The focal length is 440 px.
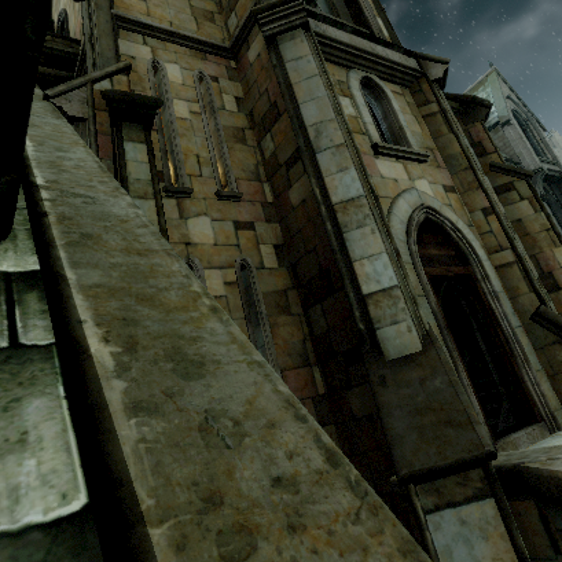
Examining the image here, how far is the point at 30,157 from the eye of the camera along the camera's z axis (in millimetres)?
3371

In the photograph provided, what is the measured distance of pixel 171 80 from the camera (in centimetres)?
829

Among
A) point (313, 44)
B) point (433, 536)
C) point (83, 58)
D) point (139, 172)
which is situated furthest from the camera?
point (83, 58)

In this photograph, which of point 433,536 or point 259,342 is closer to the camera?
point 433,536

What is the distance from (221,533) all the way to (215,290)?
20.0ft

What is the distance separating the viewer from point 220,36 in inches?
379

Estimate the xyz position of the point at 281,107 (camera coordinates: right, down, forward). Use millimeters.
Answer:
(-5, -3336, 8037)

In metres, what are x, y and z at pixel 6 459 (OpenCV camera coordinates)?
(-0.71, 0.45, 1.26)

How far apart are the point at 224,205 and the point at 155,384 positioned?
6639mm

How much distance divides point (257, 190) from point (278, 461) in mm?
7459

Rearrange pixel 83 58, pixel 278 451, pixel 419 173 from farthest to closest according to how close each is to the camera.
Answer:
pixel 83 58, pixel 419 173, pixel 278 451

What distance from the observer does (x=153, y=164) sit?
21.9 feet

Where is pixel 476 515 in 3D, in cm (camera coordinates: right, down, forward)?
(189, 222, 452)

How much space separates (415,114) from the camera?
29.8ft

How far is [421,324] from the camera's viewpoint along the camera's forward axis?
5.69m

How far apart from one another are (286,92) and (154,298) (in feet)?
20.5

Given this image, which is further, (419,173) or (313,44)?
(419,173)

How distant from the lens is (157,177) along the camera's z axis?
6.62 m

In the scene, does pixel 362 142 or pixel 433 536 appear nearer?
pixel 433 536

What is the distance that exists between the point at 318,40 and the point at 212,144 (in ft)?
9.31

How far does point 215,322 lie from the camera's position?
177cm

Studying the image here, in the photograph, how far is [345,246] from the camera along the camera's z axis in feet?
20.0

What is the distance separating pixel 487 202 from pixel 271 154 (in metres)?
4.38
